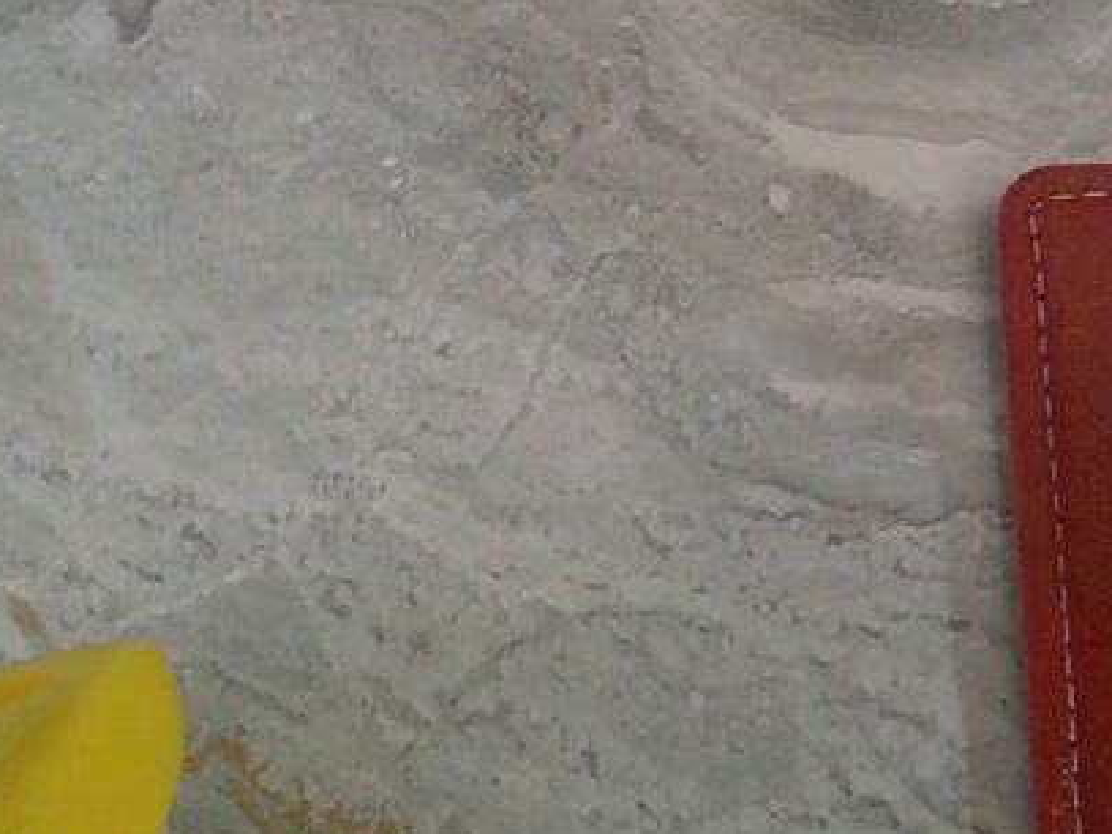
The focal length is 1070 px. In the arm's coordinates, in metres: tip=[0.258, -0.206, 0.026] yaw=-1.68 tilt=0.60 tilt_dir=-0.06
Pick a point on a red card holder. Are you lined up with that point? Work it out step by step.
Red card holder: pixel (1075, 268)
Where the gripper would land if lowered straight down: (711, 680)
Offset right in the picture ≈ 0.036 m
Offset up in the picture ≈ 0.039 m
Picture right, in the arm's axes = (cos(yaw), sin(yaw)) = (cos(-1.68), sin(-1.68)) = (-0.109, -0.994)
Picture up, in the arm's axes = (-sin(yaw), cos(yaw)) = (0.994, -0.109)
Move = offset right × picture right + offset up × picture up = 0.036 × (-0.109, -0.994) + 0.039 × (0.994, -0.109) = (0.035, -0.040) m
New position = tip + move = (0.258, -0.206) + (0.035, -0.040) = (0.293, -0.246) m
Length of the move = √(0.035² + (-0.040)²) = 0.053 m
Lined up (within 0.02 m)? 0.053 ≥ 0.02, so no
